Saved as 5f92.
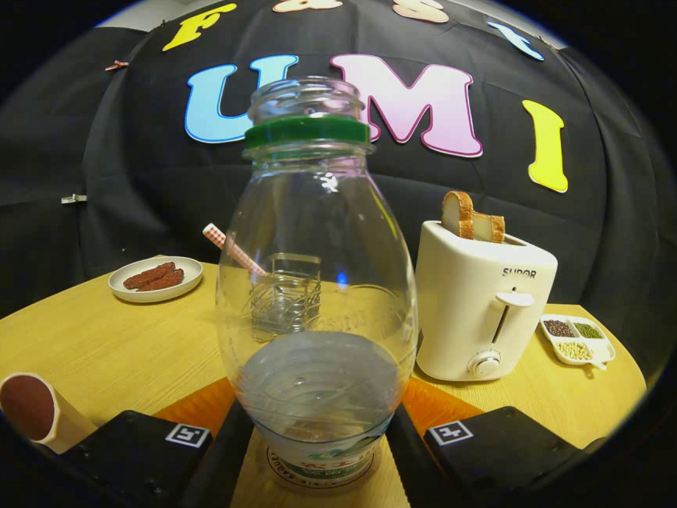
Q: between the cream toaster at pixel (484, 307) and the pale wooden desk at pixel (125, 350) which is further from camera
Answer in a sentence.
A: Between the cream toaster at pixel (484, 307) and the pale wooden desk at pixel (125, 350), the object deeper in the scene is the pale wooden desk.
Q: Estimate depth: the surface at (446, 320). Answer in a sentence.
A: Seen from the camera, the surface at (446, 320) lies at a depth of 202 mm.
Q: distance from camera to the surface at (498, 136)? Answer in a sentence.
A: Seen from the camera, the surface at (498, 136) lies at a depth of 444 mm.
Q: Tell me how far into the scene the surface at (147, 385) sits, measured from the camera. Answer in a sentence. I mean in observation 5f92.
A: The camera is separated from the surface at (147, 385) by 169 mm.
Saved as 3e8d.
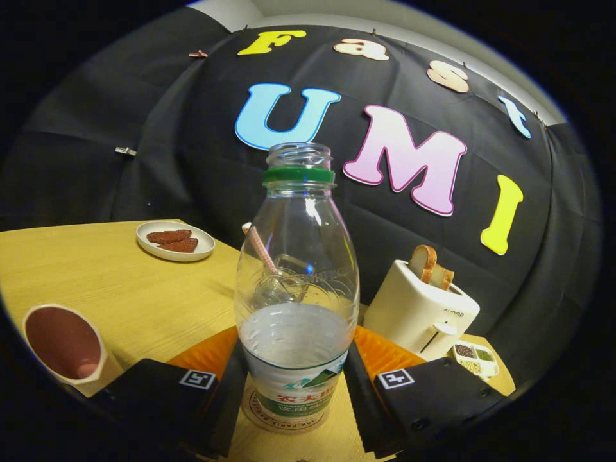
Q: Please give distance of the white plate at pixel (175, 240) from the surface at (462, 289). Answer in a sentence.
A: The distance of the white plate at pixel (175, 240) from the surface at (462, 289) is about 840 mm.
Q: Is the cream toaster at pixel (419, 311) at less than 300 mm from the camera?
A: Yep.
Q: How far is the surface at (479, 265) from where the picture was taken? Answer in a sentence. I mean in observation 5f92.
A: The estimated depth of the surface at (479, 265) from the camera is 180 mm.
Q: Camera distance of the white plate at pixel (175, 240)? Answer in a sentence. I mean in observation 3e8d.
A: In camera coordinates, the white plate at pixel (175, 240) has a depth of 443 mm.
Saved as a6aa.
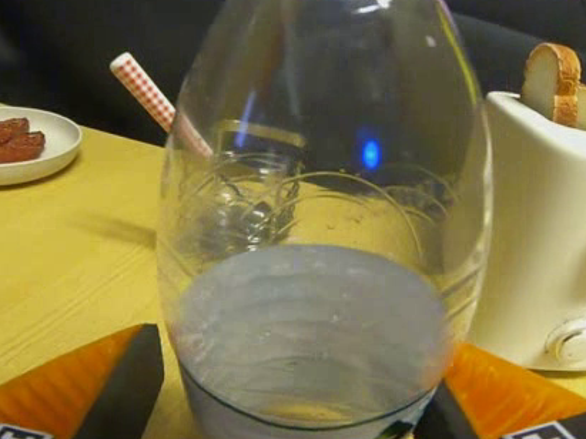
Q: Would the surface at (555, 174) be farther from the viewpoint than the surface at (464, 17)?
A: Nope.
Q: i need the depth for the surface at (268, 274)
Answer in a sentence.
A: The estimated depth of the surface at (268, 274) from the camera is 83 mm.
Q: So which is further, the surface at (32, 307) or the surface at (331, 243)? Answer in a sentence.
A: From the camera's viewpoint, the farther of the surface at (32, 307) and the surface at (331, 243) is the surface at (32, 307).
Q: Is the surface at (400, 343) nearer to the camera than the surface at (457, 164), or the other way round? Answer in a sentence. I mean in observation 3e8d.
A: Between the surface at (457, 164) and the surface at (400, 343), the one that comes first in depth is the surface at (400, 343).
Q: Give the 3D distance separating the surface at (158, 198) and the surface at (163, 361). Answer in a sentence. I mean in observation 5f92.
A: The distance from the surface at (158, 198) to the surface at (163, 361) is 633 mm.
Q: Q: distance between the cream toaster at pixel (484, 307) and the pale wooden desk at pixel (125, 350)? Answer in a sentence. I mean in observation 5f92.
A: From the cream toaster at pixel (484, 307) to the pale wooden desk at pixel (125, 350) it is 397 mm.
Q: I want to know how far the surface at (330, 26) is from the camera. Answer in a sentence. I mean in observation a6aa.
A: Relative to the camera, the surface at (330, 26) sits at a depth of 69 mm.
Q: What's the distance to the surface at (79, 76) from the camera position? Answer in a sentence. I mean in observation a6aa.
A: The distance between the lens and the surface at (79, 76) is 622 mm.
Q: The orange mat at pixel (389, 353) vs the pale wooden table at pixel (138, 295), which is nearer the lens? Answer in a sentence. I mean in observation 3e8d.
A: Between the orange mat at pixel (389, 353) and the pale wooden table at pixel (138, 295), the one more in the foreground is the orange mat.
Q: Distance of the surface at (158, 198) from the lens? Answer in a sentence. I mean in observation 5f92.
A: From the lens, the surface at (158, 198) is about 618 mm away.
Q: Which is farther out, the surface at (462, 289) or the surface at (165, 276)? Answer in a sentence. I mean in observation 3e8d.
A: For the surface at (462, 289) versus the surface at (165, 276), the deeper object is the surface at (462, 289).
